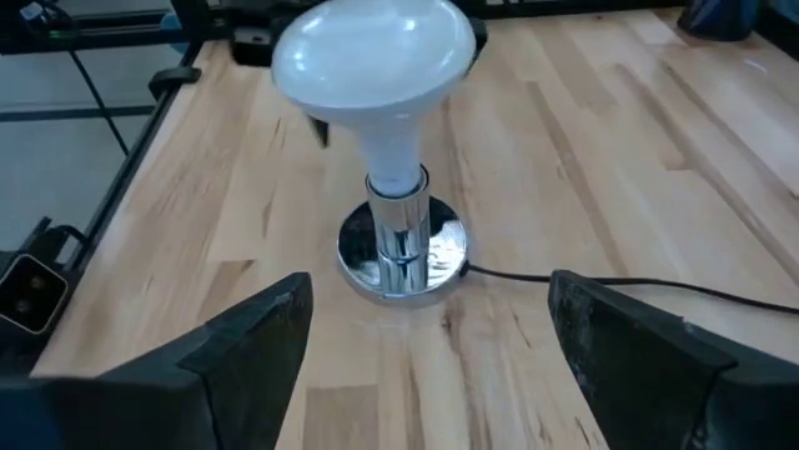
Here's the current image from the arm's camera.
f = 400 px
is the lightbulb @ [373, 56] sitting to the left of the fingers? Reply YES or NO.
Answer: YES.
I need the image direction: is the lightbulb @ [373, 56] up or down from the silver socket @ [402, 244] in this shot?
Answer: Up.
is the lightbulb @ [373, 56] farther from the camera than the silver socket @ [402, 244] or closer? one word please
Answer: Closer.
